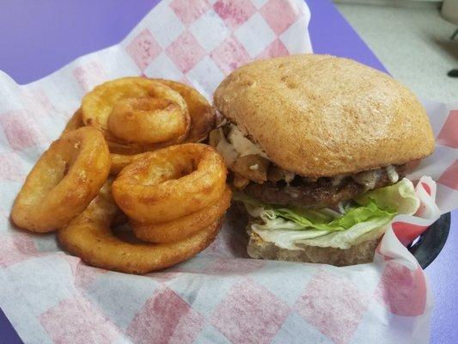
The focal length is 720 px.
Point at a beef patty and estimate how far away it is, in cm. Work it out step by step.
Position in the image: (315, 191)
Edge pixels: (247, 194), (405, 174)
Size in pixels = √((405 − 247)² + (194 − 174)²) = 159 px
True size ≈ 8.7 cm
Depth = focal length × true size / size in pixels = 720 × 8.7 / 159 = 39.4 cm
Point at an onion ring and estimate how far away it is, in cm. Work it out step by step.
Position in the image: (121, 251)
Edge pixels: (58, 234), (202, 249)
Size in pixels = √((202 − 58)² + (249 − 234)²) = 145 px
True size ≈ 7.6 cm
Depth = focal length × true size / size in pixels = 720 × 7.6 / 145 = 37.7 cm
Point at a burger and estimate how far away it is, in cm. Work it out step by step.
Position in the image: (320, 156)
Edge pixels: (261, 61), (375, 248)
Size in pixels = √((375 − 261)² + (248 − 61)²) = 219 px
True size ≈ 11.9 cm
Depth = focal length × true size / size in pixels = 720 × 11.9 / 219 = 39.1 cm
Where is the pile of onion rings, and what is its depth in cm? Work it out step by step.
Position in the image: (140, 181)
Edge pixels: (32, 230), (214, 122)
Size in pixels = √((214 − 32)² + (230 − 122)²) = 212 px
True size ≈ 11.3 cm
Depth = focal length × true size / size in pixels = 720 × 11.3 / 212 = 38.4 cm
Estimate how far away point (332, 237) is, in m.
0.396
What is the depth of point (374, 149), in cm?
37.3
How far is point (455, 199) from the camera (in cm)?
40.1
